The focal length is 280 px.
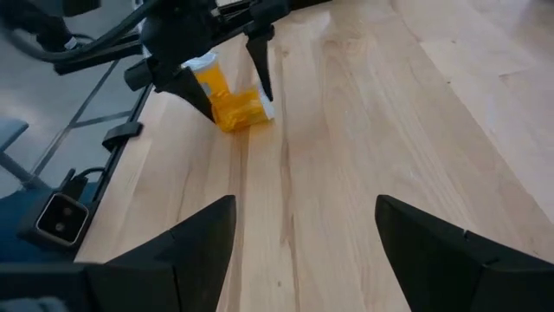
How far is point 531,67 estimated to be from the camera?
297 mm

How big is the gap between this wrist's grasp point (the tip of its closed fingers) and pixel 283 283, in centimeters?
13.7

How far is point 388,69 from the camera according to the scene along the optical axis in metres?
0.355

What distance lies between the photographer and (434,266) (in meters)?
0.072

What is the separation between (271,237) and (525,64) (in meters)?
0.329

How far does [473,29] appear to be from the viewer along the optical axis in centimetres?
36.6

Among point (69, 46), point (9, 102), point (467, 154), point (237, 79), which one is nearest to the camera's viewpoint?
point (467, 154)

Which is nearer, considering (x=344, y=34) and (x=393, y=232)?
(x=393, y=232)

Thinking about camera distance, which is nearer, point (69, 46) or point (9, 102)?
point (69, 46)

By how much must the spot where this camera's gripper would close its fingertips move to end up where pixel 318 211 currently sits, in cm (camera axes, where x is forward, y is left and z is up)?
(14.4, -2.5, -3.0)

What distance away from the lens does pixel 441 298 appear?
0.229 feet

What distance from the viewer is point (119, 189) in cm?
33.7

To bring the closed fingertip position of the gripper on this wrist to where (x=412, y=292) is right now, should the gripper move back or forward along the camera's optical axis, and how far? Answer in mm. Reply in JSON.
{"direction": "back", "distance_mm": 27}

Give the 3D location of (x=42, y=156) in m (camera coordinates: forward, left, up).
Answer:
(1.942, 1.650, 0.005)

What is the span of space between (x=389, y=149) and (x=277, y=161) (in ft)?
0.375

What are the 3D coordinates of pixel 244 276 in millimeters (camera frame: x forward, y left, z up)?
(231, 28, -99)

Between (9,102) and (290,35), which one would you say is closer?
(290,35)

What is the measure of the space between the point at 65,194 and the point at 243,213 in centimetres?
19.6

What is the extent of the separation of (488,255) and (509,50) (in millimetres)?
373

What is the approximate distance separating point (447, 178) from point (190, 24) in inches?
10.28

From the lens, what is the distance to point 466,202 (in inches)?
8.83

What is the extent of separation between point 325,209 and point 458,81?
21.4cm

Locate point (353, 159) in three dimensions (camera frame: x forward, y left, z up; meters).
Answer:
(0.280, -0.075, -0.002)

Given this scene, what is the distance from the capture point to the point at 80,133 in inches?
79.46

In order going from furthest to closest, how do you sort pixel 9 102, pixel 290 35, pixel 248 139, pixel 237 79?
pixel 9 102, pixel 290 35, pixel 237 79, pixel 248 139

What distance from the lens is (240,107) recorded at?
34.0cm

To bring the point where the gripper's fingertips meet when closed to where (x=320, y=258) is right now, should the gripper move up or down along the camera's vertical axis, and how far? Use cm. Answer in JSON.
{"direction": "down", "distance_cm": 6.3}
